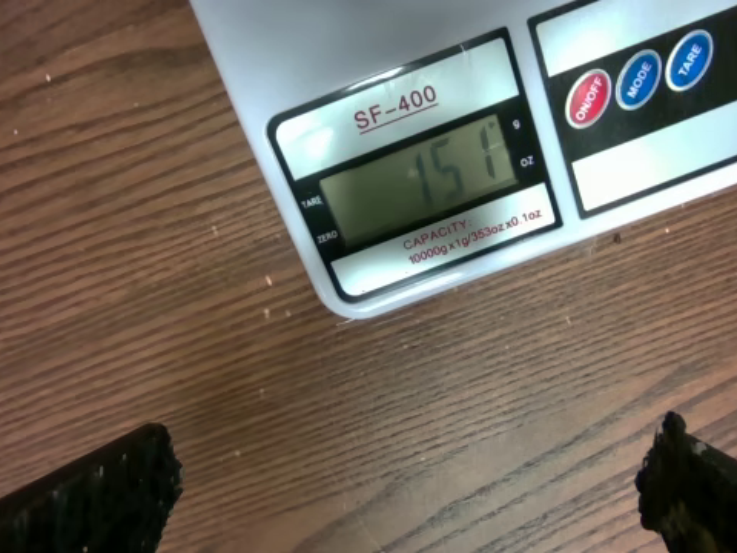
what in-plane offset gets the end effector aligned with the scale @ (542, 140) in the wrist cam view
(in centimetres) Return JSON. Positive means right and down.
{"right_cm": 3, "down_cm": -5}
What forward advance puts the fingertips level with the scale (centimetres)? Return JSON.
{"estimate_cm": 7}
